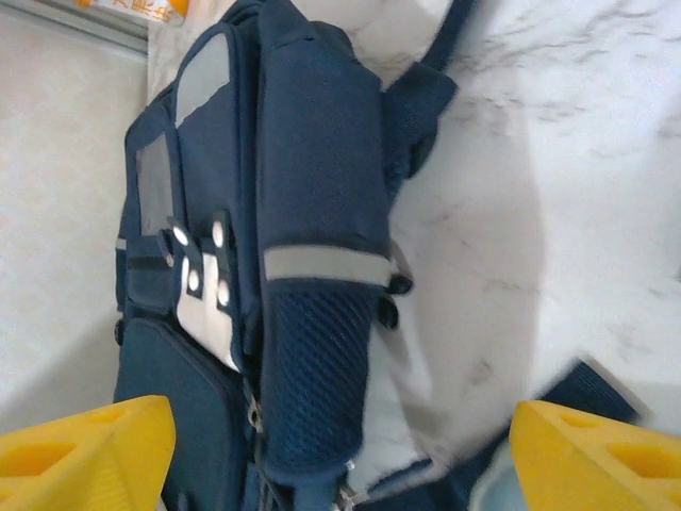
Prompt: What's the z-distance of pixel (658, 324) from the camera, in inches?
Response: 5 inches

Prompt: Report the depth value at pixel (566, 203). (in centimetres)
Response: 15 centimetres

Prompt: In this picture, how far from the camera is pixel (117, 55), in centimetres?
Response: 59 centimetres

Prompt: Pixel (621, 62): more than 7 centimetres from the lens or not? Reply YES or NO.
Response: YES

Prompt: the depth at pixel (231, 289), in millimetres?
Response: 220 millimetres

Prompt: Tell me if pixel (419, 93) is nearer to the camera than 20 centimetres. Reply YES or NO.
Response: YES

